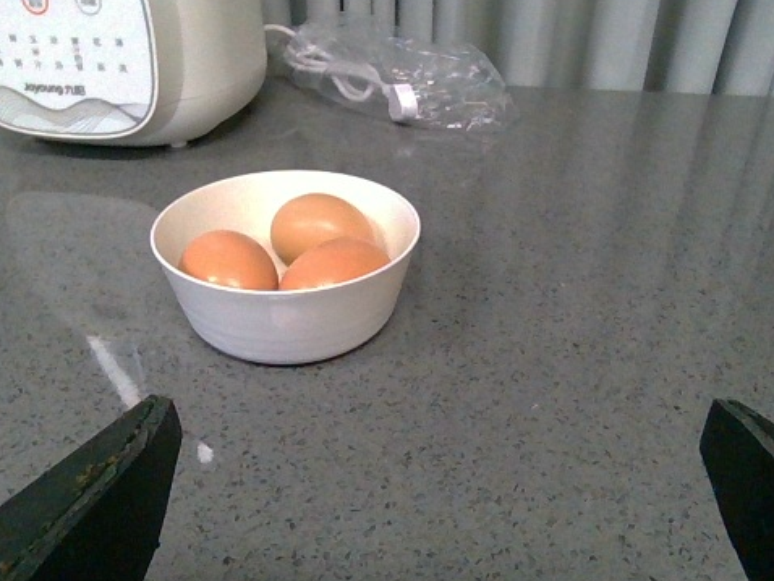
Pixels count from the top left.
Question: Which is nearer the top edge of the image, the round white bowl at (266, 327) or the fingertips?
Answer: the round white bowl at (266, 327)

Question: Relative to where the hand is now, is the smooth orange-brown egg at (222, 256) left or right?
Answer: left

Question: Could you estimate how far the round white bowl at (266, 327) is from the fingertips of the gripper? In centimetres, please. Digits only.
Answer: 16.1

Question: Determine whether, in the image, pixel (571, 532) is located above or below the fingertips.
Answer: below

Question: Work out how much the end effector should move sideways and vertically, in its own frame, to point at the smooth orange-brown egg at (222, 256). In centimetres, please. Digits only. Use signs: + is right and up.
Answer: (-7.3, -6.0)

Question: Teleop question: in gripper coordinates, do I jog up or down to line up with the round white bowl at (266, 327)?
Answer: down

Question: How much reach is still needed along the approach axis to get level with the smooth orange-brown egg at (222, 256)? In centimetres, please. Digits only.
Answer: 16.0

